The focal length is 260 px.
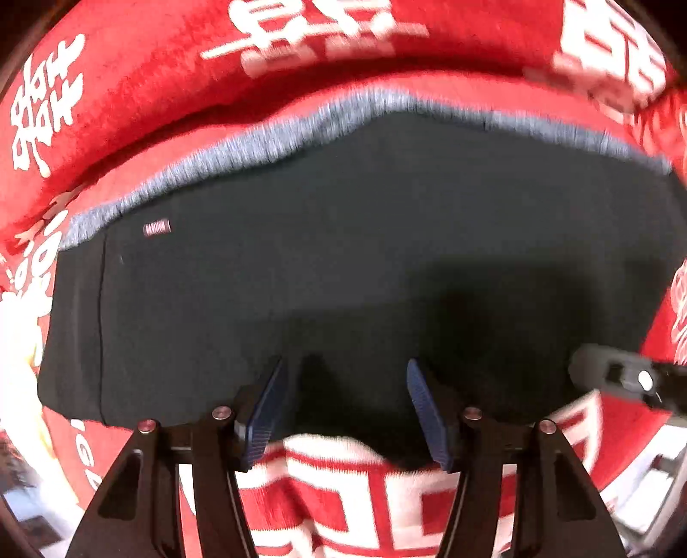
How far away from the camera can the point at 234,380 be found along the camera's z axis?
0.434ft

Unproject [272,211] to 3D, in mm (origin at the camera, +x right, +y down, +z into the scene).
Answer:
(-44, -49, 151)

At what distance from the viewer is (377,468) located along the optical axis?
0.124m

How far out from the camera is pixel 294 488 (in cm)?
14.5

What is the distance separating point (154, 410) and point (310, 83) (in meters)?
0.309

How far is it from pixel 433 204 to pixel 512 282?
0.063 meters

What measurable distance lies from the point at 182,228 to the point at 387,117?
0.156 metres

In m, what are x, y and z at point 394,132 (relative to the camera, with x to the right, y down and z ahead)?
(0.033, -0.106, 0.151)

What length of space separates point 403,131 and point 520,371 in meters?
0.164

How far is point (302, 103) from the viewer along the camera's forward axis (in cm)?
21.2

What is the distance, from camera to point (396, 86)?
0.193 metres

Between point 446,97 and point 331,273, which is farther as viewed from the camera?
point 446,97

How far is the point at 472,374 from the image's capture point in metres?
0.119

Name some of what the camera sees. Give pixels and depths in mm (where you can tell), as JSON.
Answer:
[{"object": "blanket", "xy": [150, 77]}, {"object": "pants", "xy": [344, 258], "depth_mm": 141}]

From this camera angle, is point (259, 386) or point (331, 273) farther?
point (331, 273)

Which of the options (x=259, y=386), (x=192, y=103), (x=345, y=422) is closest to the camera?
(x=259, y=386)

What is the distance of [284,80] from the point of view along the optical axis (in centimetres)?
19.3

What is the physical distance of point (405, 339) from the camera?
0.124 meters
